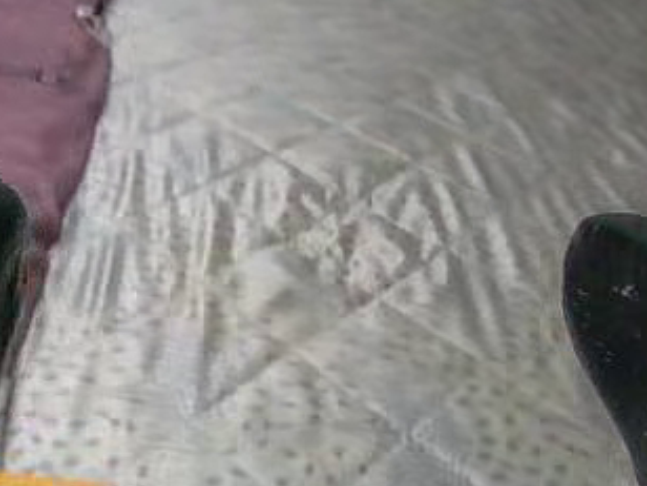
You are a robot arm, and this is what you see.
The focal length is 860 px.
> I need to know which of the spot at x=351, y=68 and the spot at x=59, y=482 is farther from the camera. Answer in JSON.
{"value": "spot at x=351, y=68"}
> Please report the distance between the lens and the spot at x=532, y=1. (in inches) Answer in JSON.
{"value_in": 47.3}
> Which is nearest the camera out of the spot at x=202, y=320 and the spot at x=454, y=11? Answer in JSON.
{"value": "spot at x=202, y=320"}
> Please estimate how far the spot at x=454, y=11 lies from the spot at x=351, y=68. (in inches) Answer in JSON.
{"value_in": 9.9}
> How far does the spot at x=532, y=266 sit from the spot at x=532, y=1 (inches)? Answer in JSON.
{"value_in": 24.2}
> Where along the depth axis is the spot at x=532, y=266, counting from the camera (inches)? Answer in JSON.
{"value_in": 28.2}
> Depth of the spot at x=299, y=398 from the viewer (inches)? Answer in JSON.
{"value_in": 22.0}
